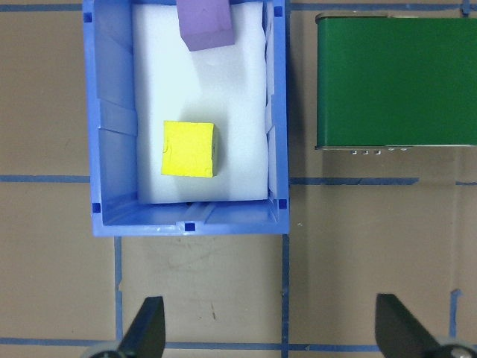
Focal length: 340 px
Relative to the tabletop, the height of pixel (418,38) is 3 inches.
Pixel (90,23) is 6 inches above the tabletop.
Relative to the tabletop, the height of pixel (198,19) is 4 inches.
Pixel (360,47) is 3 inches above the tabletop.
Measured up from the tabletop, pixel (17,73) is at 0 inches.
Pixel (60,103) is 0 inches above the tabletop.
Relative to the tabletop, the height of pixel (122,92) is 3 inches.
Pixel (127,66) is 2 inches above the tabletop.
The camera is 19 inches above the tabletop.
